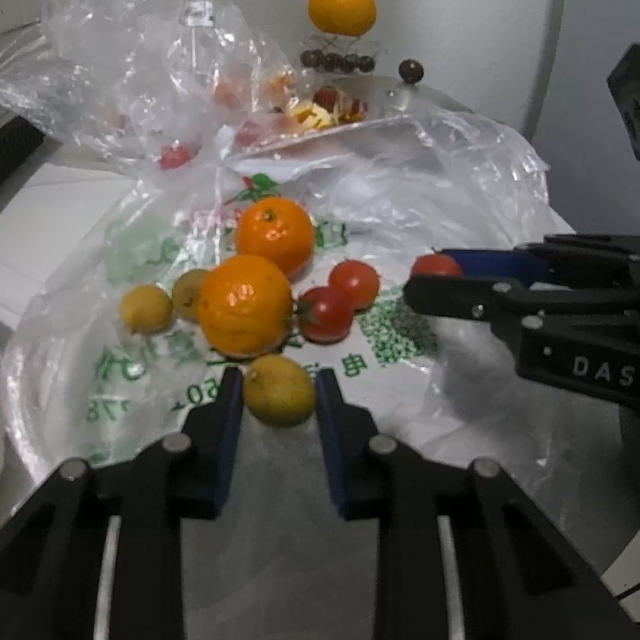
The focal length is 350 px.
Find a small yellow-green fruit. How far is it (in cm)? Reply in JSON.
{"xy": [279, 390], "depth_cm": 11.0}
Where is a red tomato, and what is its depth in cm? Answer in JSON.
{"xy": [434, 265], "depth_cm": 14.9}
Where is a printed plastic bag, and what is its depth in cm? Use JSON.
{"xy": [177, 323], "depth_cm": 17.3}
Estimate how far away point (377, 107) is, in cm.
28.9
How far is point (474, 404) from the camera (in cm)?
14.6
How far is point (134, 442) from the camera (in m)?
0.13
